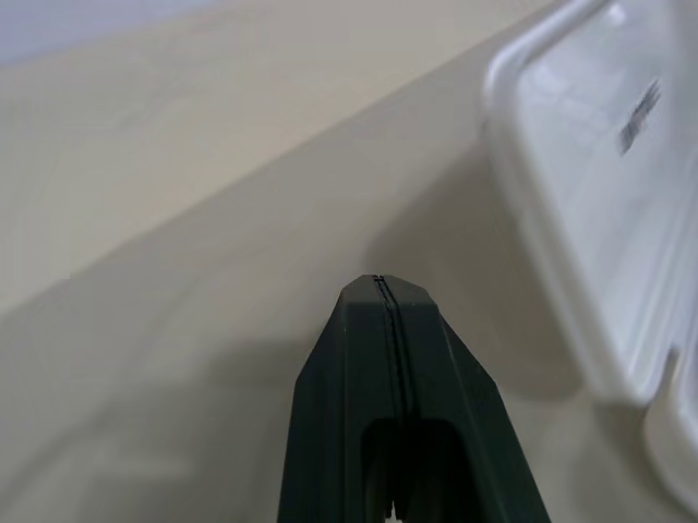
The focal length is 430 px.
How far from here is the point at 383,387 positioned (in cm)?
6.0

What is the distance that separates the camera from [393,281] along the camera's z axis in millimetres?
89

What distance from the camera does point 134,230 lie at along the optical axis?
17.0 centimetres

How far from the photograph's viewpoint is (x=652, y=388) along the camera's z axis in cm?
10.5

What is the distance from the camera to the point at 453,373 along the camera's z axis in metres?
0.064

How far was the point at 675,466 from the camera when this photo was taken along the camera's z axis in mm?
99

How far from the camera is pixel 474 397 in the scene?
6.2cm

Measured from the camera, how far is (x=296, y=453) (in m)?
0.058

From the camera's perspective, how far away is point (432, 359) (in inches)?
2.57
